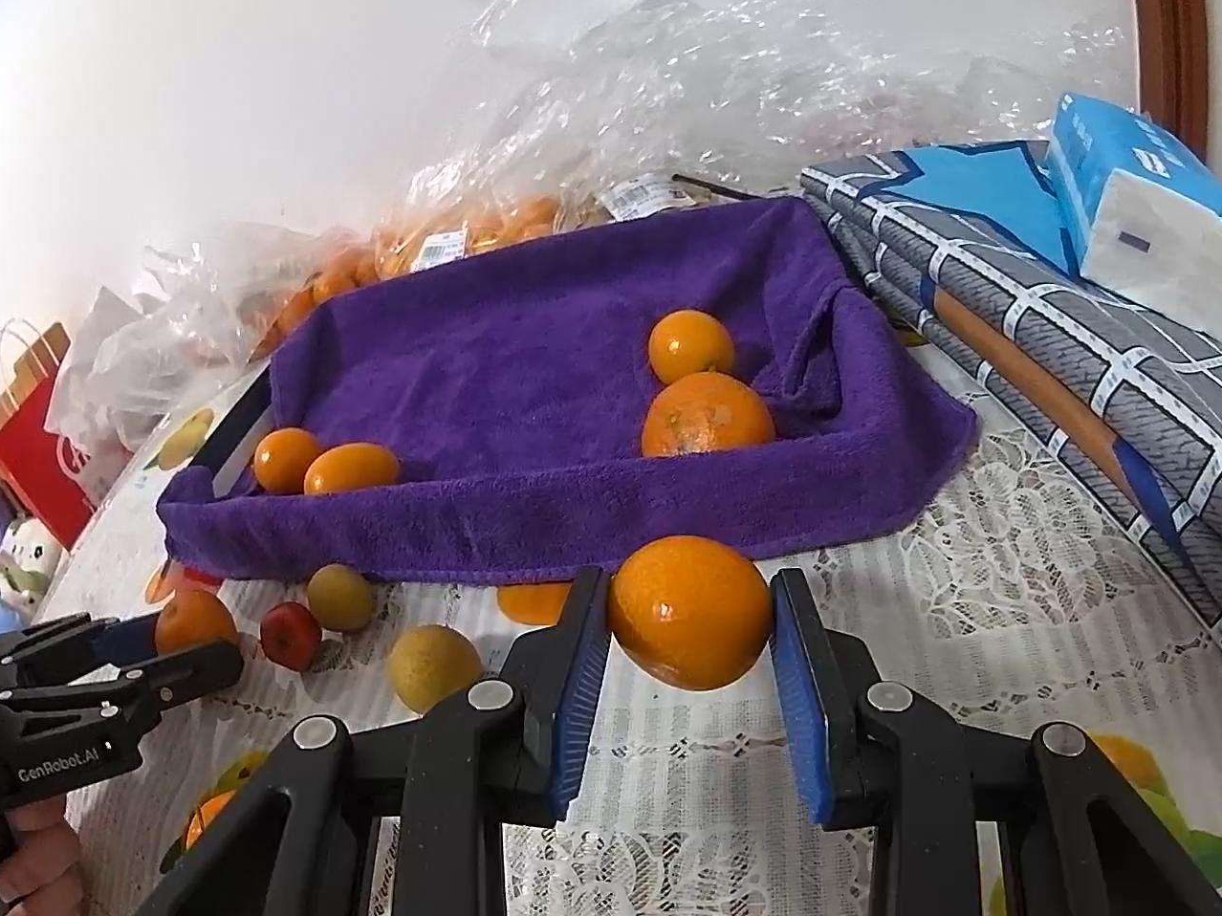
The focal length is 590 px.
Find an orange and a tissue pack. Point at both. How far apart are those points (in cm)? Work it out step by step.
Orange: at (687, 601), depth ~ 10.4 cm
Tissue pack: at (1154, 226), depth ~ 17.3 cm
Gap in the image plane ~ 22.1 cm
Depth gap = 17.3 - 10.4 = 6.9 cm
Straight-line distance = sqrt(gap in the image plane**2 + depth gap**2) = sqrt(22.1**2 + 6.9**2) = 23.2 cm
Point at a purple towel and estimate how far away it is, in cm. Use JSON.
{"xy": [500, 373], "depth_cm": 28.2}
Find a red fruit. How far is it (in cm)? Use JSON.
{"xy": [288, 631], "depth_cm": 16.0}
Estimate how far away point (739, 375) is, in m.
0.24
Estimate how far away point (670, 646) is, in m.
0.10
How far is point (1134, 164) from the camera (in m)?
0.17
